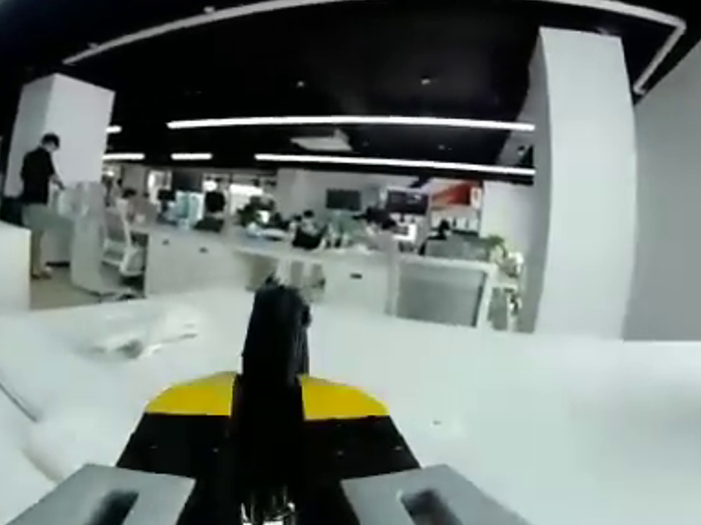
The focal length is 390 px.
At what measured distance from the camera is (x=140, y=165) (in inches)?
173.38

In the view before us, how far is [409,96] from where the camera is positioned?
13.546 ft

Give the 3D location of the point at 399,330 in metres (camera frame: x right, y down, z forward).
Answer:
(0.127, 0.170, 0.957)

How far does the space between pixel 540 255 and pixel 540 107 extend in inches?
40.93

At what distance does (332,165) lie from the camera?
15.347 ft

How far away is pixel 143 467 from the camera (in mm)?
63

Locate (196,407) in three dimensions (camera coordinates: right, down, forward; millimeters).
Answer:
(-38, 39, 90)

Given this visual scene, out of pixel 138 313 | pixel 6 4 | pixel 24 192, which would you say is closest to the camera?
pixel 138 313

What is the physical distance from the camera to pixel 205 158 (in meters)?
4.534

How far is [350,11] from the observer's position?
269.8 centimetres

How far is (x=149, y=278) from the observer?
109.65 inches

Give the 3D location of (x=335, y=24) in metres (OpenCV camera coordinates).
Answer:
(-0.048, -2.045, 2.903)

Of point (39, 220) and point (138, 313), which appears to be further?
point (39, 220)

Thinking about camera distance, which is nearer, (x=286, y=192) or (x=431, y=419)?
(x=431, y=419)

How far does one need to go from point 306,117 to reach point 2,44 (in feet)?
13.012

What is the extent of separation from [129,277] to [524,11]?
3.983 metres

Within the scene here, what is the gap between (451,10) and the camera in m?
2.487

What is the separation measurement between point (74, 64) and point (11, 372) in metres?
4.751

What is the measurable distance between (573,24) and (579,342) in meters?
2.572

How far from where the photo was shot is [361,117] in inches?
181.33

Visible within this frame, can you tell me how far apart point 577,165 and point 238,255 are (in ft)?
7.833

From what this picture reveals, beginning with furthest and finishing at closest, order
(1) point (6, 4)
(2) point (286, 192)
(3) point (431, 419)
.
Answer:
(2) point (286, 192)
(1) point (6, 4)
(3) point (431, 419)
